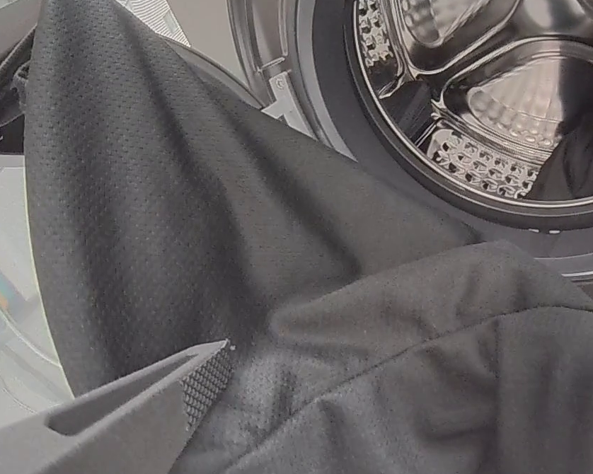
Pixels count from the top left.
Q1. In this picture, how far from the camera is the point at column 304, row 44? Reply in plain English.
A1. The range from the camera to the point at column 304, row 44 is 26.1 cm.

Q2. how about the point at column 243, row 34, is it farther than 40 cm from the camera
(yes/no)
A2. no

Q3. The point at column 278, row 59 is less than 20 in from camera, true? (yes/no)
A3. yes

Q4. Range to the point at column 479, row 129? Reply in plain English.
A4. The range from the camera to the point at column 479, row 129 is 49.7 cm.

